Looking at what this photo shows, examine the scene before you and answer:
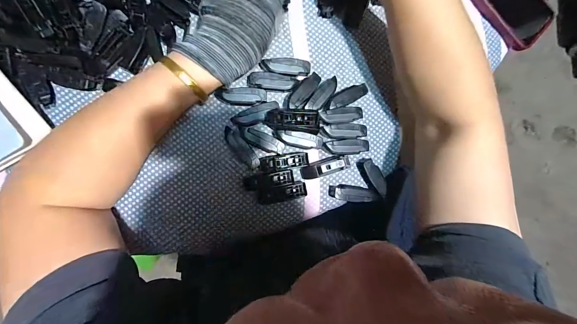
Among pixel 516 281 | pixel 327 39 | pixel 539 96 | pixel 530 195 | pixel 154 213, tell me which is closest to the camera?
pixel 516 281

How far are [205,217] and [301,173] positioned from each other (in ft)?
0.394

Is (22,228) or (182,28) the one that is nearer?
(22,228)

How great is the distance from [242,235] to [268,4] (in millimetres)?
237

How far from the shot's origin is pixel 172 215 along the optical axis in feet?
0.954

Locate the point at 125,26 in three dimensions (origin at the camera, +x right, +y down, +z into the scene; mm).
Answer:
(-166, -138, 268)

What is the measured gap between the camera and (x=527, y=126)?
4.655ft

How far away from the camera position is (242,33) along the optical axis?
0.241 meters

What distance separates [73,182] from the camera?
0.761 ft

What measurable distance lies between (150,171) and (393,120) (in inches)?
11.50

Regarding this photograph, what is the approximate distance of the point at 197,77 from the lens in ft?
0.797

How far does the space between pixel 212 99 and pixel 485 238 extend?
0.292m

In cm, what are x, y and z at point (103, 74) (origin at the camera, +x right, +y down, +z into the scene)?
(-19.3, -9.1, 27.5)

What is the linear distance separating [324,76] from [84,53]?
0.252 m

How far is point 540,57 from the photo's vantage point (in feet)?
4.405

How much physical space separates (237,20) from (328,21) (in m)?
0.135

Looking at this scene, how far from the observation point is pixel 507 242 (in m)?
0.215

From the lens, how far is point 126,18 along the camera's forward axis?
0.266 meters

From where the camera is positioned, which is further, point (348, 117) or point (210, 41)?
point (348, 117)

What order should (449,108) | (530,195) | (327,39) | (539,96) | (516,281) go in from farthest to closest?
(530,195) → (539,96) → (327,39) → (449,108) → (516,281)

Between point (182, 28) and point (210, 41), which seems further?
point (182, 28)

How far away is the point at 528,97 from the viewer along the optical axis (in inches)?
53.32

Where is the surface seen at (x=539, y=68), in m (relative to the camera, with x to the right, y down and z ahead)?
(1.248, -0.464, 1.347)
